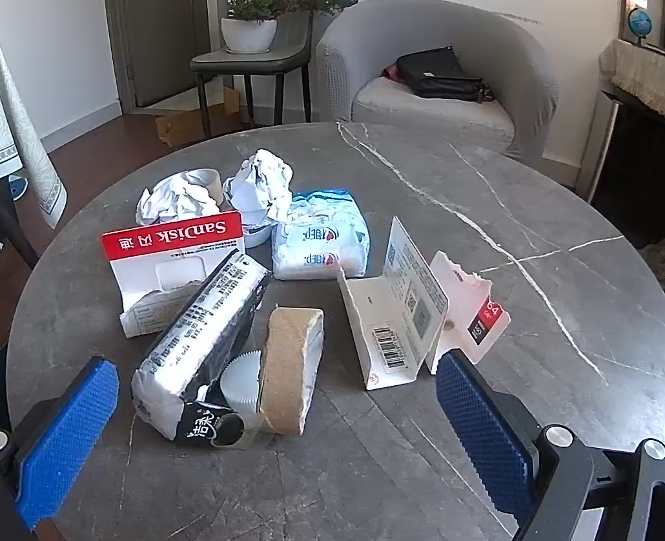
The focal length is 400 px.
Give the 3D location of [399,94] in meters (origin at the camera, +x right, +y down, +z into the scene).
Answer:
(0.223, -0.535, 1.133)

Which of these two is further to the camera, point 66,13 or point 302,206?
point 66,13

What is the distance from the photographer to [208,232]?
199mm

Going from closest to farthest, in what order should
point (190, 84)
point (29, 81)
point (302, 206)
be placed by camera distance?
point (302, 206), point (29, 81), point (190, 84)

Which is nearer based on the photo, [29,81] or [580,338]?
[580,338]

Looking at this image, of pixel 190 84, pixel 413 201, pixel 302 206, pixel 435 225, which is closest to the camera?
pixel 302 206

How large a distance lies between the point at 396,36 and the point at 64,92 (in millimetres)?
1780

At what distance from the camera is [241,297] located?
0.488ft

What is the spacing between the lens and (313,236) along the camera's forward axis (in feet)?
0.78

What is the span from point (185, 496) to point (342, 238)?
16.5 centimetres

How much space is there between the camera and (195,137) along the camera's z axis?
171.0 cm

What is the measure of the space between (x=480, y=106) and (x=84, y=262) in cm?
119.0

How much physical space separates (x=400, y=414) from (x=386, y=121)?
101.4 cm

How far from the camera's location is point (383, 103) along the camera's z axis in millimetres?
1057

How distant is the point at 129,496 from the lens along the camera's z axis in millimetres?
127

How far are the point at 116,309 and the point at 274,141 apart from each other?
26.3cm

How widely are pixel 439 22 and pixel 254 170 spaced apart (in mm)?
1416

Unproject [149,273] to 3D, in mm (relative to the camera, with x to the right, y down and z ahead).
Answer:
(-100, 2, 202)

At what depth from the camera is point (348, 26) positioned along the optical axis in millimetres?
1036

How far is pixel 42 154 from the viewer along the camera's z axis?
576 millimetres

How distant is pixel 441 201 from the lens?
318mm

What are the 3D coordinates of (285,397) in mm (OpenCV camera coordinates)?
(-17, 48, 143)

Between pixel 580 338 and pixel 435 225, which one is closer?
pixel 580 338
